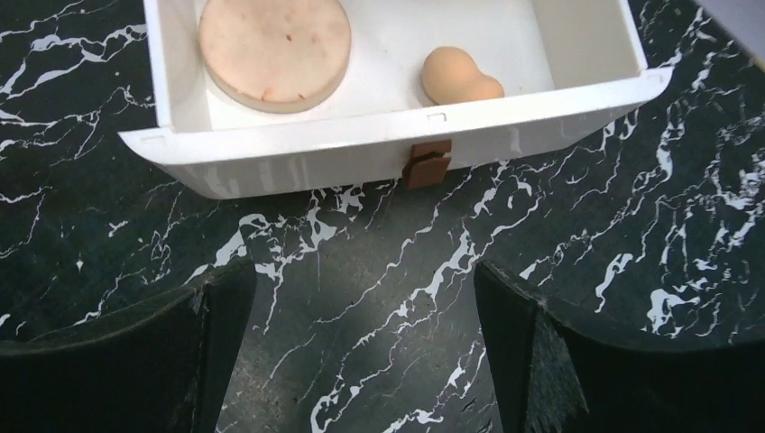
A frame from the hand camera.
> What distance is the round pale powder disc from the camera at (mm)? Digits only.
230
> Please say if the round pale powder disc is on the left or right of the tool.
left
